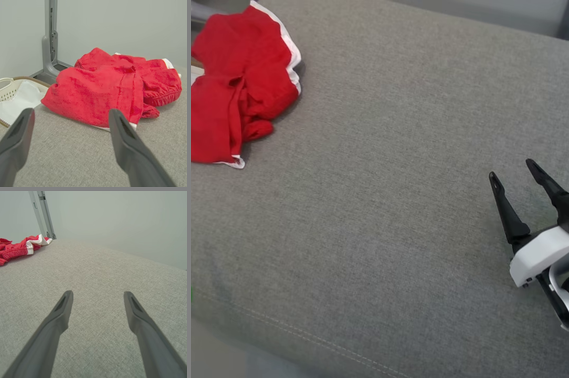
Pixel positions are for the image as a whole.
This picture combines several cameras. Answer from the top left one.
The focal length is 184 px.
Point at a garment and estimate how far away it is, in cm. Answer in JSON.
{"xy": [114, 84], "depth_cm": 26.8}
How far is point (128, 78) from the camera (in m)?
0.27
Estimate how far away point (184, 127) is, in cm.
26.6
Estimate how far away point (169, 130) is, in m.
0.26
